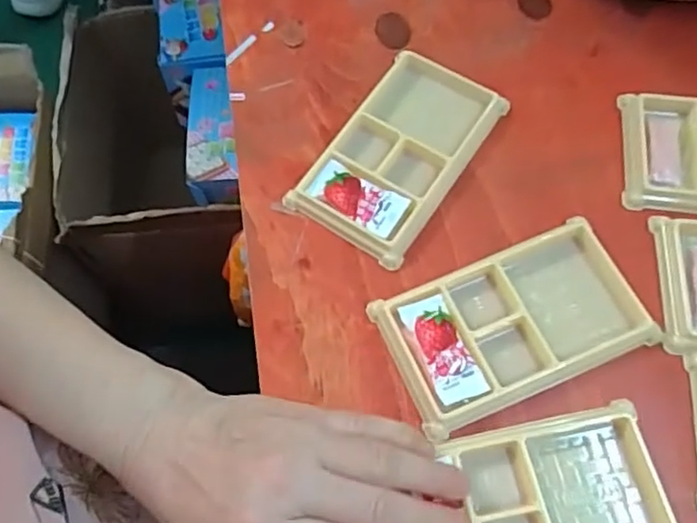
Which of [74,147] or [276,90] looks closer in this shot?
[276,90]

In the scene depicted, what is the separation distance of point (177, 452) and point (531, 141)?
0.282 m

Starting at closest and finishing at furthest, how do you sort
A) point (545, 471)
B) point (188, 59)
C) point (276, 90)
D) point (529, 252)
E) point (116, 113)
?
point (545, 471) < point (529, 252) < point (276, 90) < point (188, 59) < point (116, 113)

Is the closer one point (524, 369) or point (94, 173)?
point (524, 369)

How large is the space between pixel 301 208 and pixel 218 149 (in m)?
0.373

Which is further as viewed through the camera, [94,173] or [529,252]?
[94,173]

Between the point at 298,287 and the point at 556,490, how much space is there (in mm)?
171

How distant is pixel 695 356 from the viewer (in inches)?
13.55

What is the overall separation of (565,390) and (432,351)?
73mm

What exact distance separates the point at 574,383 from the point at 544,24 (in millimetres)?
246

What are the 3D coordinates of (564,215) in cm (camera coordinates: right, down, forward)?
(12.8, -2.8, 38.3)

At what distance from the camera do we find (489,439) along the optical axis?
1.067 ft

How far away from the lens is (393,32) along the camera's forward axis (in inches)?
17.07

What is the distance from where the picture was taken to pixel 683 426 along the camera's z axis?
335 mm

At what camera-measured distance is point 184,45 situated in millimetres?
779

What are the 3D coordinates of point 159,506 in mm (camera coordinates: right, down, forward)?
(-88, 114, 287)

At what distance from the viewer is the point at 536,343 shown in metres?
0.341

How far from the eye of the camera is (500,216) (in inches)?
15.14

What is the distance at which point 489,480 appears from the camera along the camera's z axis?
0.322 m

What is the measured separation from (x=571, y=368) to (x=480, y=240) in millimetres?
88

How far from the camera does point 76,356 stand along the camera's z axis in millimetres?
302

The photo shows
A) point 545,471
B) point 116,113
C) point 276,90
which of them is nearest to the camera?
point 545,471

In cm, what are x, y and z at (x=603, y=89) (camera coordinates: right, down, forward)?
(16.6, -11.2, 42.0)
